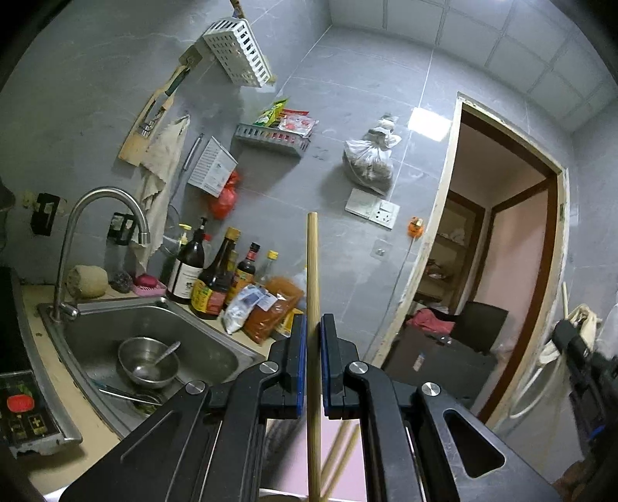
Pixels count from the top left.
Relative to the camera, the spot at (463, 305) sits at a depth of 172.7 centimeters.
The scene depth at the spot at (294, 299) is 67.7 centimeters.
The distance from the camera to the spot at (457, 390) comes out to 100.9 centimeters.
The spot at (479, 377) has a depth from the camera of 99.7 centimeters.
